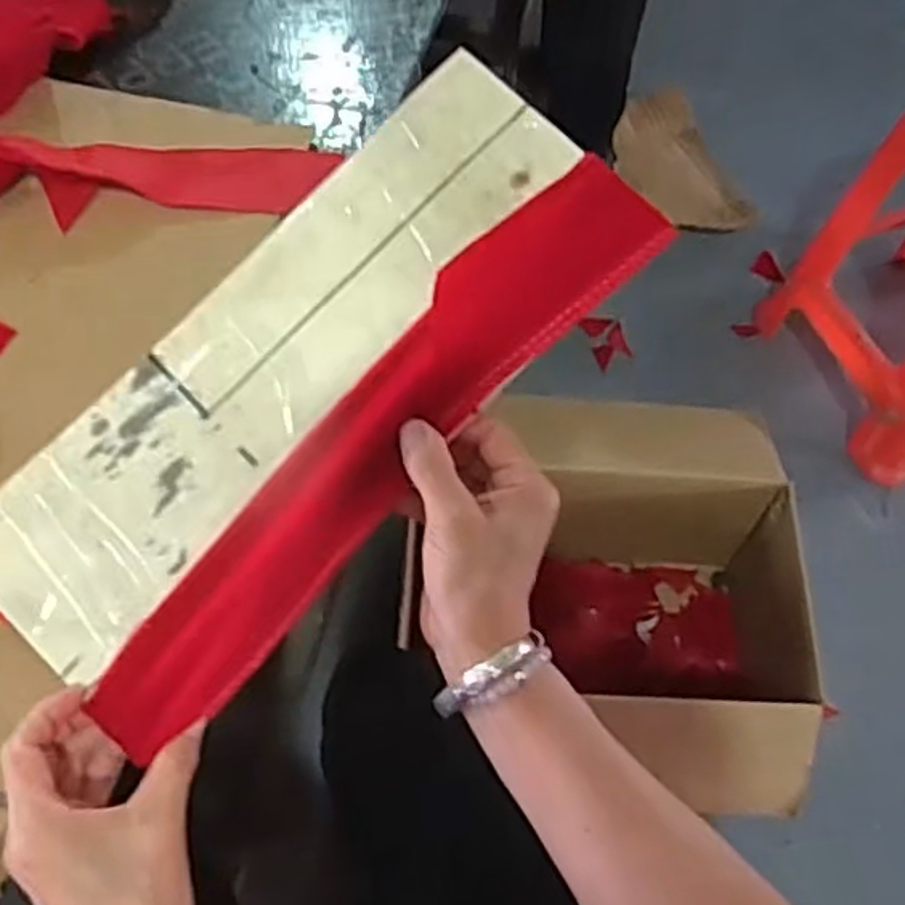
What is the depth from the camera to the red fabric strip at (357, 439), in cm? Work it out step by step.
Edges: (627, 184), (102, 728)
Actual size across the line of sight ≈ 37.0 cm
Size in pixels = √((627 - 102)² + (728 - 184)²) = 756 px
Focal length ≈ 910 px
Depth = focal length × actual size / size in pixels = 910 × 37.0 / 756 = 44.5 cm
